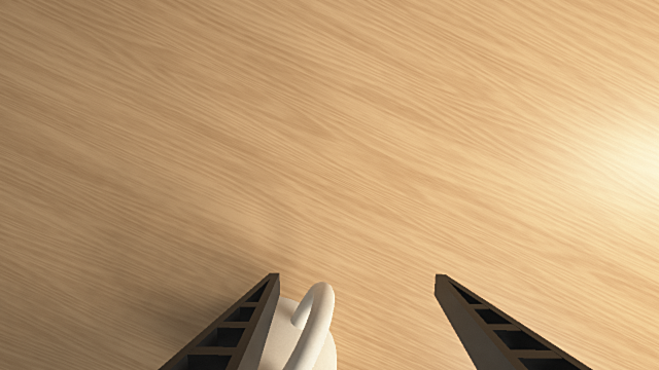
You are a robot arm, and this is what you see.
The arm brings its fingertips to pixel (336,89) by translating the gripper 8 mm to the left, 83 mm up and 68 mm forward.
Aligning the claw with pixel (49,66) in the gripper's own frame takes 172 mm to the left and 97 mm up.
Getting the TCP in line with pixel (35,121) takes 185 mm to the left and 66 mm up.
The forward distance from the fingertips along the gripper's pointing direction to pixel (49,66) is 70 mm.
